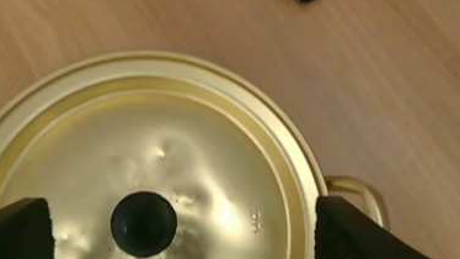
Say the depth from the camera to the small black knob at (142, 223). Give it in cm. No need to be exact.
19 cm
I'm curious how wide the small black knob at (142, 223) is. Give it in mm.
26 mm
